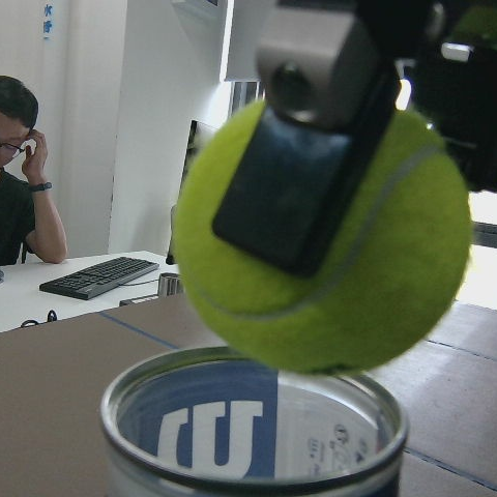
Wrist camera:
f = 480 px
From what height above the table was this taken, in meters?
roughly 0.27 m
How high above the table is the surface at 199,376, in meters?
roughly 0.19 m
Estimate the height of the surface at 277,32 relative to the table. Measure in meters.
roughly 0.29 m
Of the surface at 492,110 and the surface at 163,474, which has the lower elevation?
the surface at 163,474
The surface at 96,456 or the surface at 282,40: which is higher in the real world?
the surface at 282,40
